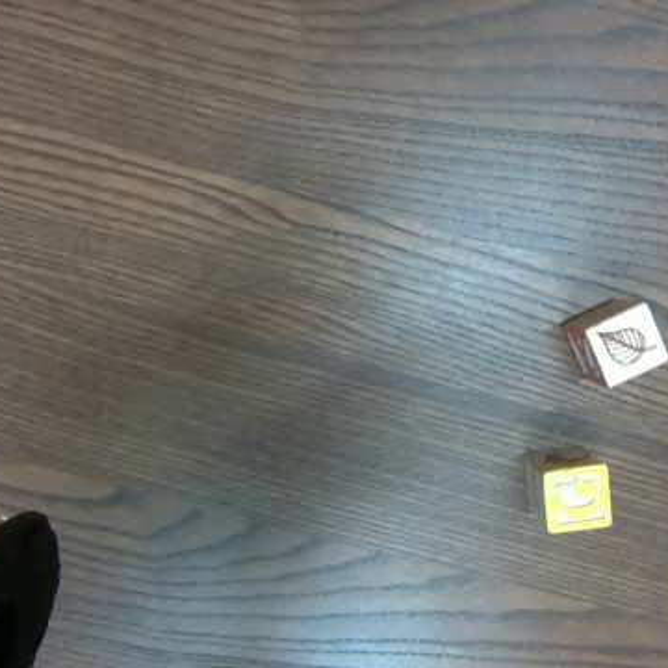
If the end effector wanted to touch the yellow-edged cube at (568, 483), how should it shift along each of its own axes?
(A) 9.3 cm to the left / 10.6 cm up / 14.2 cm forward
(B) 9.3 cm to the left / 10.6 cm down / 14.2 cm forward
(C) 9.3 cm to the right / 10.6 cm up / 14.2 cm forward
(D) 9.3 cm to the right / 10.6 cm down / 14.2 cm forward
(D)

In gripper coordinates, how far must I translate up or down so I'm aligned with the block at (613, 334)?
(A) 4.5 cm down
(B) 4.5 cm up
(A)

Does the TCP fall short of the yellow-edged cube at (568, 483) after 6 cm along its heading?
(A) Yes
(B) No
(A)

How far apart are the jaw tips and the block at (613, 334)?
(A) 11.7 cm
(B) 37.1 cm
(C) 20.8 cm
(C)

